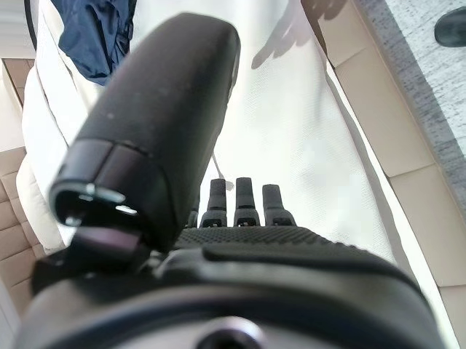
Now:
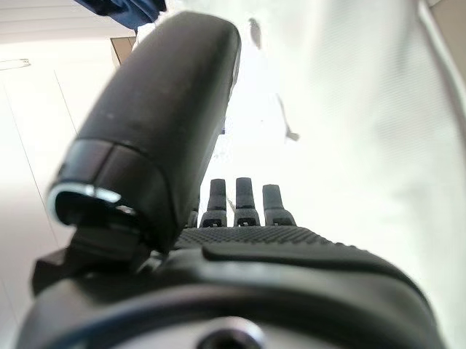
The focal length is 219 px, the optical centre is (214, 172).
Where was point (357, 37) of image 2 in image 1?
[275, 87]
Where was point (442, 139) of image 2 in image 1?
[355, 184]
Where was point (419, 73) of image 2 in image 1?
[330, 123]
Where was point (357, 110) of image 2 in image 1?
[282, 159]
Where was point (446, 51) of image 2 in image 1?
[347, 102]
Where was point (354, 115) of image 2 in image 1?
[279, 164]
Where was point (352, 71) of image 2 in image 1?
[274, 120]
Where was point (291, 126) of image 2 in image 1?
[220, 172]
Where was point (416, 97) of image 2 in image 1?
[330, 145]
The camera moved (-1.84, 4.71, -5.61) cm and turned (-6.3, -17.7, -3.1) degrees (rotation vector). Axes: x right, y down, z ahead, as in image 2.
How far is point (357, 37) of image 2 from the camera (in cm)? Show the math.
In image 1: (275, 87)
Lens distortion: small
Without the rotation = (275, 87) rotated by (6.3, 17.7, 3.1) degrees = (371, 47)
Disparity in x = 371 - 357 = 14 px
Pixels from centre = 371 - 214 = 157 px
Depth = (focal length × move right - pixels from centre × move ahead) / disparity = (219 × (-1.84) - 157 × (-5.61)) / 14 = (-402.96 - (-880.77)) / 14 = 477.81 / 14 = 34.1 cm
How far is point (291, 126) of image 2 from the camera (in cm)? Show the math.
In image 1: (220, 172)
Lens distortion: small
Without the rotation = (220, 172) rotated by (6.3, 17.7, 3.1) degrees = (292, 149)
Disparity in y = 149 - 126 = 23 px
Pixels from centre = 149 - 172 = -23 px
Depth = (focal length × move down - pixels from centre × move ahead) / disparity = (219 × 4.71 - (-23) × (-5.61)) / 23 = (1031.49 - 129.03) / 23 = 902.46 / 23 = 39.2 cm
